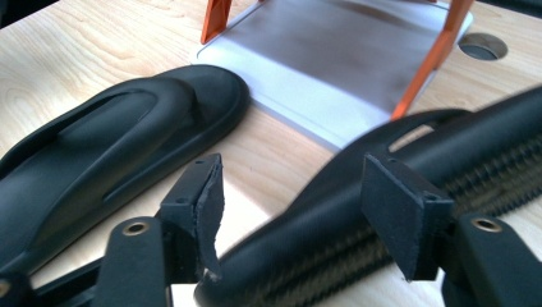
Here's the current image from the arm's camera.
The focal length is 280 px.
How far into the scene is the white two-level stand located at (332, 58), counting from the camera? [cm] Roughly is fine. 32 cm
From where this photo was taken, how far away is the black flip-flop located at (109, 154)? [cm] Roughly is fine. 21 cm
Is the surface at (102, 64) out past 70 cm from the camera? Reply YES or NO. NO
